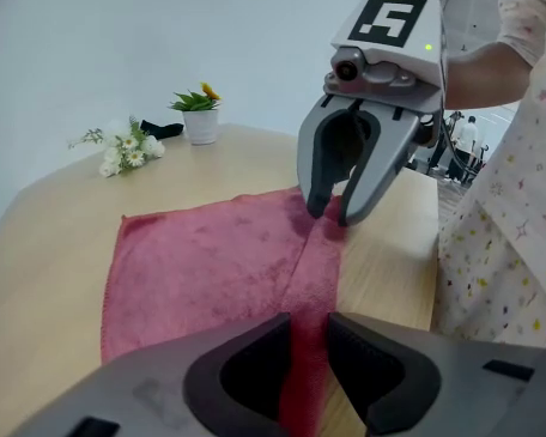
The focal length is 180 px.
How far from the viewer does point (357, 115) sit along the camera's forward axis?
12.8cm

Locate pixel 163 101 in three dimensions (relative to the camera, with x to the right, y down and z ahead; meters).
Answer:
(-0.483, -0.495, 0.666)

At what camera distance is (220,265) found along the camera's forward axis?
153 millimetres

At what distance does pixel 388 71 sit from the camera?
9.7 cm

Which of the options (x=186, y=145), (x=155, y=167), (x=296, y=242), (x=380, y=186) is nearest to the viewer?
(x=380, y=186)

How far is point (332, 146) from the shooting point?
6.14 inches

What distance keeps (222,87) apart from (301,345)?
3.490ft

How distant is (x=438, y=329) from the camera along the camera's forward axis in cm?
11.5

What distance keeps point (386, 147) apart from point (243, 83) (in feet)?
3.459

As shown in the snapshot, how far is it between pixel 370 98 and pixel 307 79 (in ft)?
4.574

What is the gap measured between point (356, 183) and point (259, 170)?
0.246 m

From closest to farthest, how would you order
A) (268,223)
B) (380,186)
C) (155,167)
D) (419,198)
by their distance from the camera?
(380,186) → (268,223) → (419,198) → (155,167)

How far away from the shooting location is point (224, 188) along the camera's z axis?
278 millimetres

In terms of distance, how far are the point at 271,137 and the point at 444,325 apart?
663mm

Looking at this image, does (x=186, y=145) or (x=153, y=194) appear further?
(x=186, y=145)

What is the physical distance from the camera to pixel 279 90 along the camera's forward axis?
3.425 ft

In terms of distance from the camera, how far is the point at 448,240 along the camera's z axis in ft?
0.456

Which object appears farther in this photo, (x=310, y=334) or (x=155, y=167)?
(x=155, y=167)

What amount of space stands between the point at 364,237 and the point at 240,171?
25.0 centimetres

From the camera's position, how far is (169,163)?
387 mm

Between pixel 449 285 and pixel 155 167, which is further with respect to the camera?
pixel 155 167

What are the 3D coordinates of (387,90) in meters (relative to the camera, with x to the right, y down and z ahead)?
(0.083, -0.101, 0.104)

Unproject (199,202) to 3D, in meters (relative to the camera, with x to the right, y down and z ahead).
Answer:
(-0.100, -0.021, 0.242)
